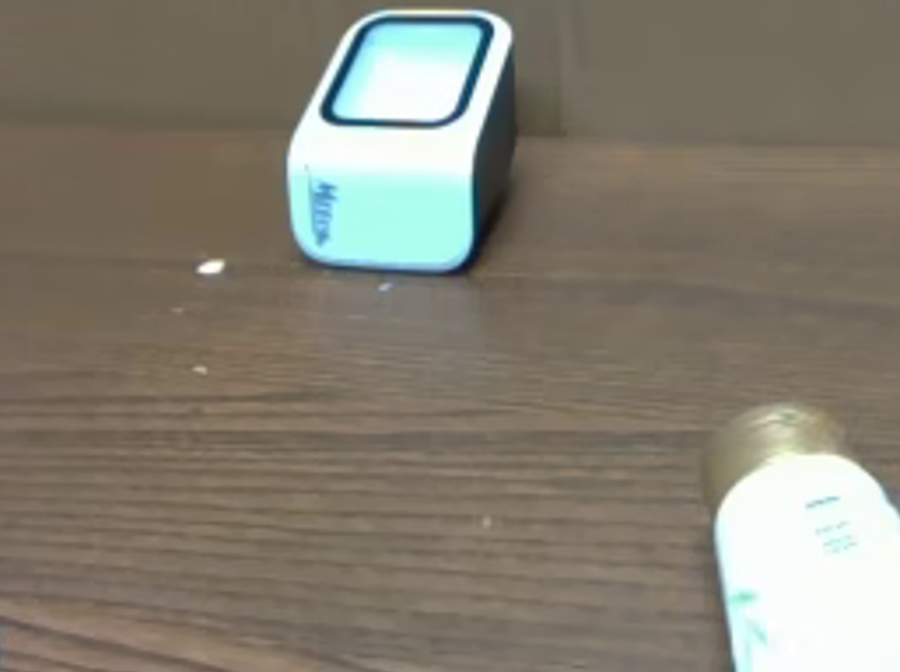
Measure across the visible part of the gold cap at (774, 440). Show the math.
True span ≈ 4.3 cm
Endpoints: (701, 473), (829, 417)
Span in the image = √((829 − 701)² + (473 − 417)²) = 140 px
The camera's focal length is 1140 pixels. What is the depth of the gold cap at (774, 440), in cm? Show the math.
Depth = focal length × true span ÷ span in the image = 1140 × 4.3 ÷ 140 = 35.0 cm
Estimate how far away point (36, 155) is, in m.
0.70
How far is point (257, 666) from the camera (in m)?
0.33
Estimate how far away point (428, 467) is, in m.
0.41
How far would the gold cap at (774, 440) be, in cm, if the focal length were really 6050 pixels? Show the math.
Depth = focal length × true span ÷ span in the image = 6050 × 4.3 ÷ 140 = 185.8 cm
